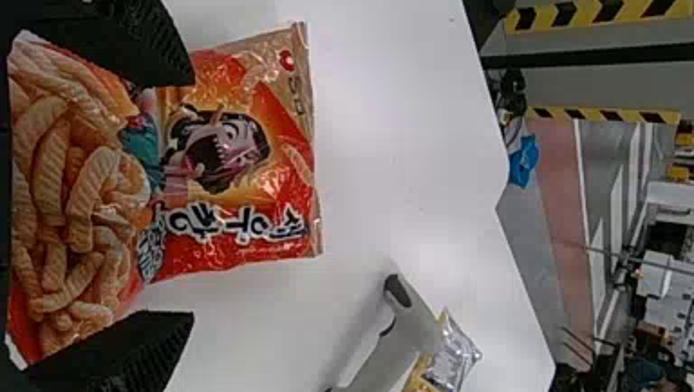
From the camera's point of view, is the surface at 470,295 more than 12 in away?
Yes
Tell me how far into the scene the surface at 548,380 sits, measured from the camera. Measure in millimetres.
1376 mm
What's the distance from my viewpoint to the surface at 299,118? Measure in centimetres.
25.9 cm
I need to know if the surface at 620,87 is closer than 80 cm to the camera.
No
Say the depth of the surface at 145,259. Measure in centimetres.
20.9 cm
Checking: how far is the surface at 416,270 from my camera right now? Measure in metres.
0.518 m
